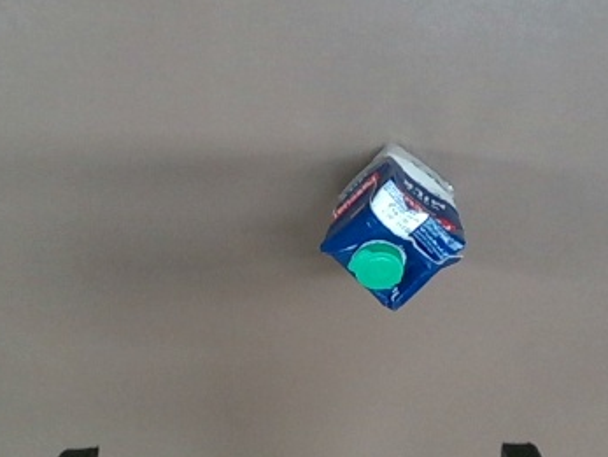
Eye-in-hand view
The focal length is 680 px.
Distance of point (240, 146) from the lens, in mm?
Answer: Estimated at 620 mm.
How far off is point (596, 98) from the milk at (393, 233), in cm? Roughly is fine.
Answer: About 28 cm, straight-line.
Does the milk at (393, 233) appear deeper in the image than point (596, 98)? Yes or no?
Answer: No
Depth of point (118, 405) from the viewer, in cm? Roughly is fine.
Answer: That's 70 cm.
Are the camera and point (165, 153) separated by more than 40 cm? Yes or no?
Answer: Yes
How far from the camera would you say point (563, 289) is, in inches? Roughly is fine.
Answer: Roughly 24 in.
